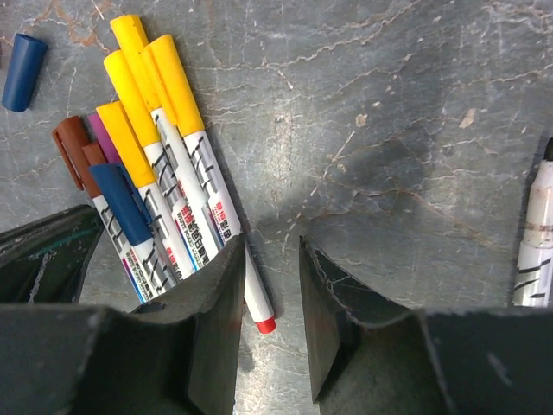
### Could you estimate how far the spot at <272, 54> is from the camera?
Maybe 0.133 meters.

### How far is the spot at <333, 339> from where the picture was taken?
About 0.063 meters.

### If I'm looking through this camera, how far away is the spot at <110, 150>?
Somewhere near 0.160 meters.

### Say how much deeper the spot at <193, 92> sits than the spot at <203, 284>.
Around 0.058 meters deeper.

### the depth at the spot at <22, 60>?
It's about 0.164 meters away.

### Determine whether the spot at <517, 173> is located at a distance greater than 0.24 meters from the camera.
No.

